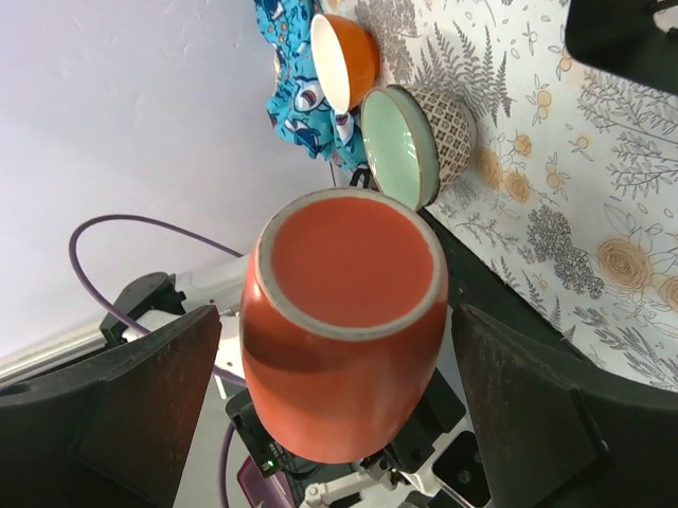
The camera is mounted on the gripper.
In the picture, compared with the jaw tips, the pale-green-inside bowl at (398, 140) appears higher.
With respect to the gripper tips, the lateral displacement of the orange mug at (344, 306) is 3 millimetres right.
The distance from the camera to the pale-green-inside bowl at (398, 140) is 416 millimetres.
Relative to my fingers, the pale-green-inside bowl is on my right.
